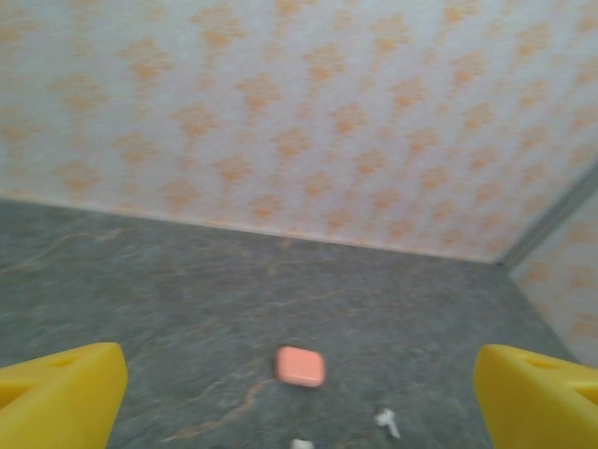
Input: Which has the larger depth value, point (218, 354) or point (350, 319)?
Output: point (350, 319)
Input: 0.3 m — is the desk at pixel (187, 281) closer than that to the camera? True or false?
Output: false
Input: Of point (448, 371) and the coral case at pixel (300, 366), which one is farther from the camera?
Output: point (448, 371)
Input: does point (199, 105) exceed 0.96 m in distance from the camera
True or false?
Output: false
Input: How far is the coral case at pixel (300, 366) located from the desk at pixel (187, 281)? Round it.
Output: 0.19 m
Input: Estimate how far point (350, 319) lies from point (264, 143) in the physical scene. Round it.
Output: 0.29 m
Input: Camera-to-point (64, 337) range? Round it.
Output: 0.38 m
